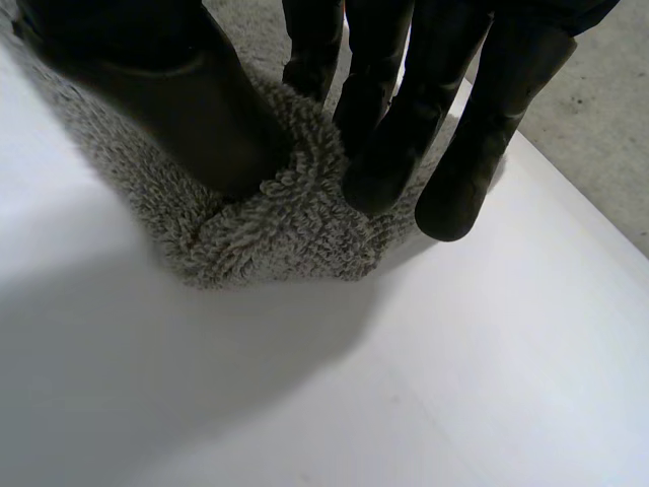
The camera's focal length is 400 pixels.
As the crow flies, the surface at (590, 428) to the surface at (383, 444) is 5.3 inches.
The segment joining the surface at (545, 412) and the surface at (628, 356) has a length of 5.8 inches.
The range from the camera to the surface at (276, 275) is 5.5 inches.
